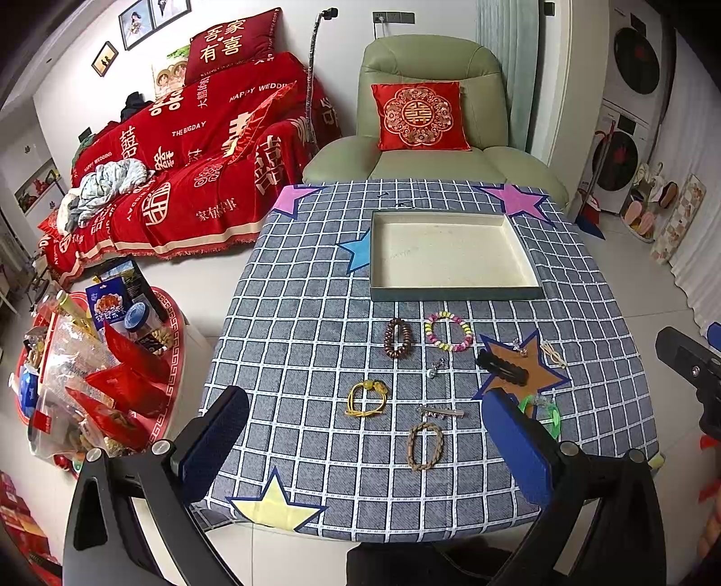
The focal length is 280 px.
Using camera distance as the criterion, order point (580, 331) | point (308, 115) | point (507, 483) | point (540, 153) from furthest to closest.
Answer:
point (540, 153), point (308, 115), point (580, 331), point (507, 483)

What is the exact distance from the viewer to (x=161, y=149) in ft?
4.264

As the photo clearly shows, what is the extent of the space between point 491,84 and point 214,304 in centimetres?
178.3

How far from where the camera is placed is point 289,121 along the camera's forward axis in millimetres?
942

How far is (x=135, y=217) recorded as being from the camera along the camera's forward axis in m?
1.109

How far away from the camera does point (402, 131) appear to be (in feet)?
3.371

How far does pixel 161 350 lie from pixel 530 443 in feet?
2.819

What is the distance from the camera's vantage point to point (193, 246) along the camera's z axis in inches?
51.03

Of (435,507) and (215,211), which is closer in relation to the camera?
(435,507)

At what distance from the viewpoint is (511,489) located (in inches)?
10.16

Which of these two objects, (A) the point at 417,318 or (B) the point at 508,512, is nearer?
(B) the point at 508,512

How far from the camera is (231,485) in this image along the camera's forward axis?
28.3 cm

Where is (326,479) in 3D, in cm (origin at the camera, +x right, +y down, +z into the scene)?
(-4.6, 20.9, 29.1)

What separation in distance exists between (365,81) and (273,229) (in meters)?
1.107

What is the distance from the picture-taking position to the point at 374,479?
0.288m

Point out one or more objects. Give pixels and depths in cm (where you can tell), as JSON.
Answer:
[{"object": "brown wooden bead bracelet", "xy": [398, 339]}, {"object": "pastel bead bracelet", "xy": [448, 332]}, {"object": "shallow cream-lined grey cardboard tray", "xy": [454, 295], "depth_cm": 42.1}, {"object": "woven tan bracelet", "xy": [425, 445]}, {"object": "yellow cord bracelet", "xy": [367, 399]}, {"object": "checked-cloth bench", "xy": [289, 342], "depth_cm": 41.1}]

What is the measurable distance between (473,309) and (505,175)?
75.4 cm

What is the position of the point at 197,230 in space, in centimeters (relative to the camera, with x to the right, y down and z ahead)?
(-86.4, -40.5, 121.8)
